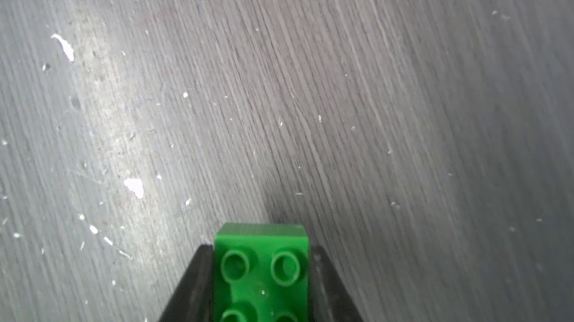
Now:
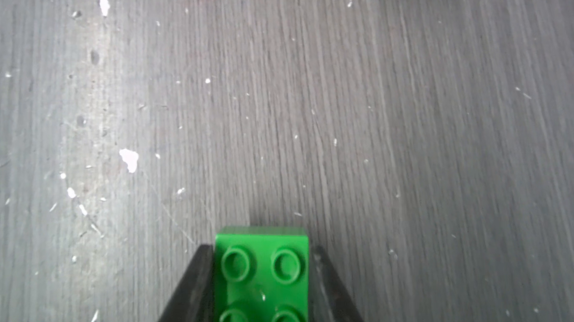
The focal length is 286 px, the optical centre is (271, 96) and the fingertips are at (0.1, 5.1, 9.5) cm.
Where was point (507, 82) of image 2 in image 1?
[482, 9]
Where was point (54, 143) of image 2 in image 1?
[65, 191]
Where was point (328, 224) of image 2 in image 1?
[329, 195]
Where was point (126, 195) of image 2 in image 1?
[141, 218]
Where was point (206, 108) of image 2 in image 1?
[190, 121]
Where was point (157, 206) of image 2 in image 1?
[171, 220]
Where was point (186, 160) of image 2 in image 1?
[185, 174]
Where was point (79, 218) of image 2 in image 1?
[107, 249]
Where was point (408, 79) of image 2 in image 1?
[380, 35]
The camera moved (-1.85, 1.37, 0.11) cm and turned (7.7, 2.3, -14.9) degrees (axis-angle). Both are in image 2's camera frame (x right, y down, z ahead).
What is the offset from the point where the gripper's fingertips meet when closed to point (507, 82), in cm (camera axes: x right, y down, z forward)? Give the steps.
Match in image 1: (482, 9)
Lens distortion: small
Corrected for the turn = (482, 9) rotated by (-7.7, -2.3, 14.9) degrees = (471, 103)
Disparity in x = 471 − 507 = -36 px
Pixels from centre = 471 − 271 = 200 px
Depth = (focal length × move right − pixels from centre × move ahead) ÷ disparity = (286 × (-1.85) − 200 × 0.11) ÷ (-36) = (-529.1 − 22) ÷ (-36) = -551.1 ÷ (-36) = 15.3 cm
Right of the camera = (x − centre x) × depth ÷ focal length = (507 − 271) × 15.3 ÷ 286 = 12.6 cm
Down from the camera = (y − centre y) × depth ÷ focal length = (82 − 96) × 15.3 ÷ 286 = -0.7 cm
From the fingertips = (right, down, depth) − fingertips = (12.6, -0.7, 15.3) − (0.1, 5.1, 9.5) = (12.5, -5.8, 5.8) cm
Between the fingers? no
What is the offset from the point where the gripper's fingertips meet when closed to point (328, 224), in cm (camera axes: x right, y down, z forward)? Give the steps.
Match in image 1: (329, 195)
Lens distortion: small
Corrected for the turn = (329, 195) rotated by (-7.7, -2.3, 14.9) degrees = (286, 250)
Disparity in x = 286 − 328 = -42 px
Pixels from centre = 286 − 271 = 15 px
Depth = (focal length × move right − pixels from centre × move ahead) ÷ disparity = (286 × (-1.85) − 15 × 0.11) ÷ (-42) = (-529.1 − 1.65) ÷ (-42) = -530.75 ÷ (-42) = 12.6 cm
Right of the camera ≈ 2.5 cm
Down from the camera ≈ 5.3 cm
From the fingertips = (right, down, depth) − fingertips = (2.5, 5.3, 12.6) − (0.1, 5.1, 9.5) = (2.4, 0.2, 3.1) cm
Between the fingers? no
